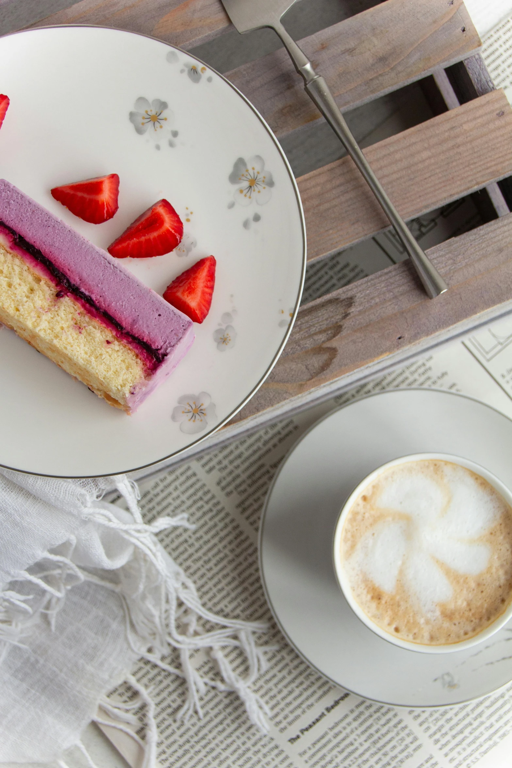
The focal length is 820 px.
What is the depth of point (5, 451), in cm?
37.1
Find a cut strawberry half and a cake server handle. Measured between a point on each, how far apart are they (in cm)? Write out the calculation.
Cut strawberry half: at (150, 233), depth ≈ 37.0 cm
Cake server handle: at (360, 162), depth ≈ 37.8 cm
Offset across the image ≈ 10.1 cm
Depth offset = 37.8 - 37.0 = 0.8 cm
Total distance = sqrt(offset across the image^2 + depth offset^2) = sqrt(10.1^2 + 0.8^2) = 10.1 cm
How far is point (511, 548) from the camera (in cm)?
41.3
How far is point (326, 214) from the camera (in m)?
0.386
